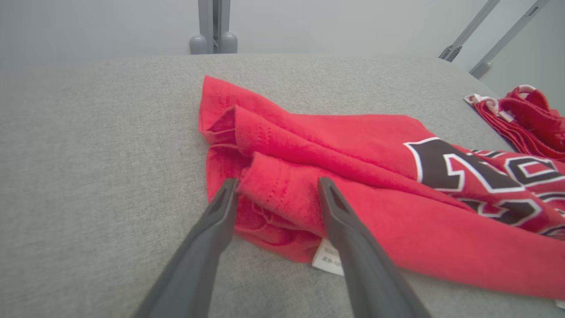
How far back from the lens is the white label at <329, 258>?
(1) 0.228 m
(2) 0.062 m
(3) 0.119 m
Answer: 3
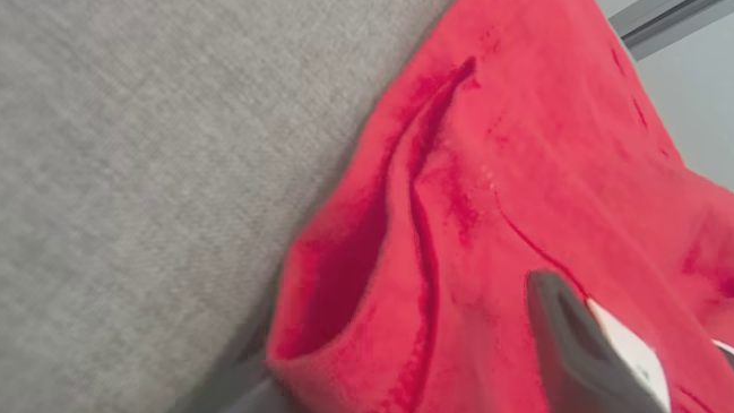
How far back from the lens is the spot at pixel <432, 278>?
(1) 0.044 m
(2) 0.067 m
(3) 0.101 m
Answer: 3
